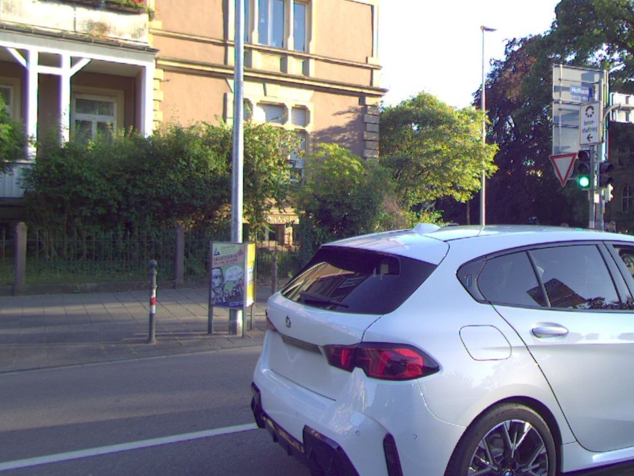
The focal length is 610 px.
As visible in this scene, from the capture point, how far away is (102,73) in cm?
1847

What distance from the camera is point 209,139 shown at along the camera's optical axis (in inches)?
599

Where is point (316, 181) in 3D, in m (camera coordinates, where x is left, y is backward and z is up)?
(-0.03, -14.43, 1.29)

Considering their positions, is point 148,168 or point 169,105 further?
point 169,105

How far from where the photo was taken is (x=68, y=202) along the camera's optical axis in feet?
46.4

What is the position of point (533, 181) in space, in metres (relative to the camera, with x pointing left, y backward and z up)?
(-22.30, -60.01, 5.56)

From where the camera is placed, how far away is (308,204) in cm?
1442

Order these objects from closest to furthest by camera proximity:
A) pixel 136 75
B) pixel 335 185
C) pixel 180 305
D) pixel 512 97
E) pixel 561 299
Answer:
pixel 561 299 < pixel 180 305 < pixel 335 185 < pixel 136 75 < pixel 512 97

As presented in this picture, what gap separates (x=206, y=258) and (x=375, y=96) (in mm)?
15262

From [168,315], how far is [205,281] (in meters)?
1.43

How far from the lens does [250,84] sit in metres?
18.8

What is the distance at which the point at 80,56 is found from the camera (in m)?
16.5

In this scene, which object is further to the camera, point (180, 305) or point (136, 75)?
point (136, 75)

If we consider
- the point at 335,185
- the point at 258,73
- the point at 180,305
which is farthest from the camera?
the point at 258,73

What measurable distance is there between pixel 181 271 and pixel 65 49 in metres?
6.62

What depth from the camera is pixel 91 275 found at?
1337 cm

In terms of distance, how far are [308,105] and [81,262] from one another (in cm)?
859

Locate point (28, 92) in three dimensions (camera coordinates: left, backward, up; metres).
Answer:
(6.99, -16.04, 3.46)

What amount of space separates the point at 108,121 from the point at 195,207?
9.48ft

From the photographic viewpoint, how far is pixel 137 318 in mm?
9832

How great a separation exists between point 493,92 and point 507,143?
5163 mm

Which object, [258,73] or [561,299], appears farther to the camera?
[258,73]

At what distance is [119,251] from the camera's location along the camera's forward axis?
14.4 metres
